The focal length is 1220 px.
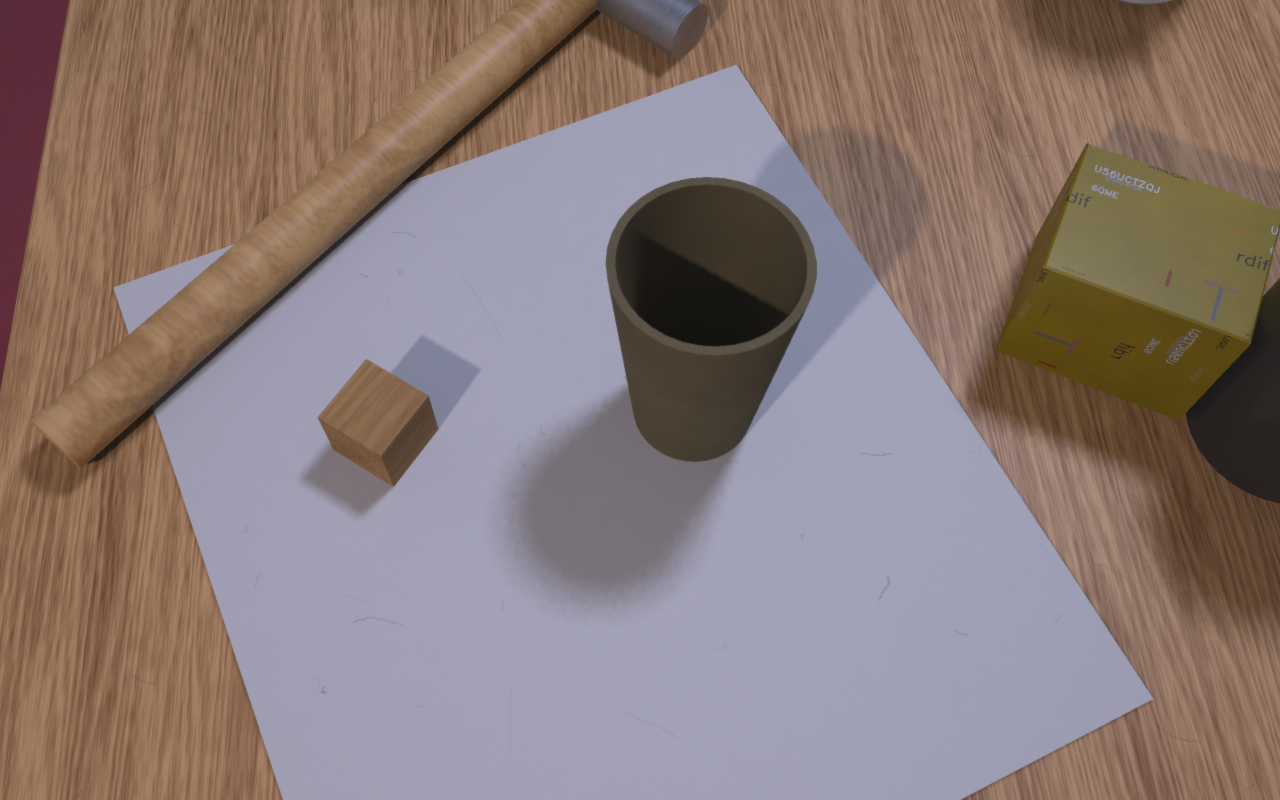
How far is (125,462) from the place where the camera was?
45.8 centimetres

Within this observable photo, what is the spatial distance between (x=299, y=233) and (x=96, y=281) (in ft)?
0.29

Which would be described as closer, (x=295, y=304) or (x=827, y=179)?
(x=295, y=304)

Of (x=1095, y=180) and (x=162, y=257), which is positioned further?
(x=162, y=257)

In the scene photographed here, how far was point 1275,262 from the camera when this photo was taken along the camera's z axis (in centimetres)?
50.8

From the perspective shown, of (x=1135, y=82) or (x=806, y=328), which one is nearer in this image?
(x=806, y=328)

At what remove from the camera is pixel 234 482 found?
45.3cm

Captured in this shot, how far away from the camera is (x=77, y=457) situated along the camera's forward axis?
441 mm

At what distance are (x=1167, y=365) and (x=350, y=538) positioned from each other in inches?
12.02

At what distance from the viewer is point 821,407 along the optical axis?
0.47 m

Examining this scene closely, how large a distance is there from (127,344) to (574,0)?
24.0 cm

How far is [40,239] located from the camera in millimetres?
502

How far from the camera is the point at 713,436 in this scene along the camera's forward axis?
0.44 metres

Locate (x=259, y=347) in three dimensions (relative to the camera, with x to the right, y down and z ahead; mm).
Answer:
(-149, -21, 479)

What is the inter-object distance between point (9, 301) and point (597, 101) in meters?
1.04

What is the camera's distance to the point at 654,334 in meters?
0.37

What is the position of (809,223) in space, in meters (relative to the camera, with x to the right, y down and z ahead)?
(0.071, -0.074, 0.511)
